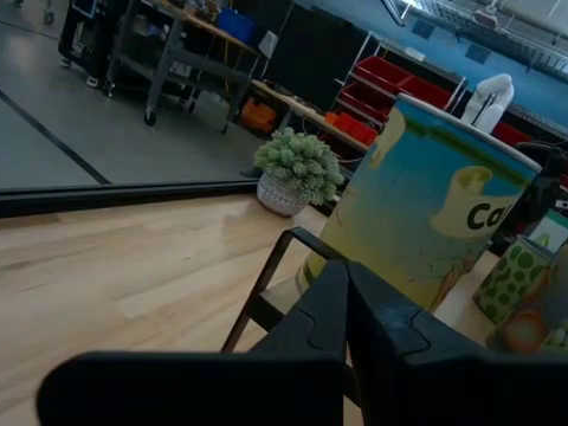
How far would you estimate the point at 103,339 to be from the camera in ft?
0.971

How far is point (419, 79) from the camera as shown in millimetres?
3630

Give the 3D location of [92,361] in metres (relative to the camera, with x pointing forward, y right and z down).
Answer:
(0.036, -0.017, 0.014)

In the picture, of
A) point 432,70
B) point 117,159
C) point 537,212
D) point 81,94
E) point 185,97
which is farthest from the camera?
point 185,97

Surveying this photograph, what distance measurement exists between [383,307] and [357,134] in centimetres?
301.7

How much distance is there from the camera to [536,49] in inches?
150.54

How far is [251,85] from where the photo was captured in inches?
152.51

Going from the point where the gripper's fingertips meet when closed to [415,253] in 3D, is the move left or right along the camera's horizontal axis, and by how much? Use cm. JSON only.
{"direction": "right", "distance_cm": 3.3}

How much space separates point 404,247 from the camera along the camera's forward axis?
0.483ft

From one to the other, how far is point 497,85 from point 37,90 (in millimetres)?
3276

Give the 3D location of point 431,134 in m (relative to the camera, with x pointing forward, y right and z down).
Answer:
(0.138, 0.055, -0.029)

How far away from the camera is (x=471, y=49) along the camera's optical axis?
4.290 metres

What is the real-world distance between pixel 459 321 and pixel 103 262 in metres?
0.519

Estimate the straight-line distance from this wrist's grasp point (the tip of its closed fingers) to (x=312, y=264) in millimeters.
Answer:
71

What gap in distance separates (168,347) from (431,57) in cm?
493.5

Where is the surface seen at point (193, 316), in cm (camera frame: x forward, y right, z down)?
(35.8, -8.2, 9.5)

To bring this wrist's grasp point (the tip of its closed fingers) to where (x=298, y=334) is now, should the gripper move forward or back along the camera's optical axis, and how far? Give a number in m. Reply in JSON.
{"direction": "back", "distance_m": 0.044}

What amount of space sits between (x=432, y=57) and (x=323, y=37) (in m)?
1.507

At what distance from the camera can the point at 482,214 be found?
0.141 m

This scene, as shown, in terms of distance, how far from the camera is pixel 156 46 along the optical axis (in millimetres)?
3535

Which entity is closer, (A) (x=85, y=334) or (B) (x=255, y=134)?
(A) (x=85, y=334)

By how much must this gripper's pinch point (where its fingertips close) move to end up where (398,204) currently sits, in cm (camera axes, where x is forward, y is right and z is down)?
(3.9, 2.5, -2.4)

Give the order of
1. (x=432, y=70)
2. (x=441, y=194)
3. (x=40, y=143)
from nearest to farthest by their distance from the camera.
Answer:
(x=441, y=194)
(x=40, y=143)
(x=432, y=70)

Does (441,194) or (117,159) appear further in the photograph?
(117,159)

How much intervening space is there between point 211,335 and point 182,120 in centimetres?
409.9

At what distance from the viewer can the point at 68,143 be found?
8.363ft

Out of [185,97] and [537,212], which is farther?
[185,97]
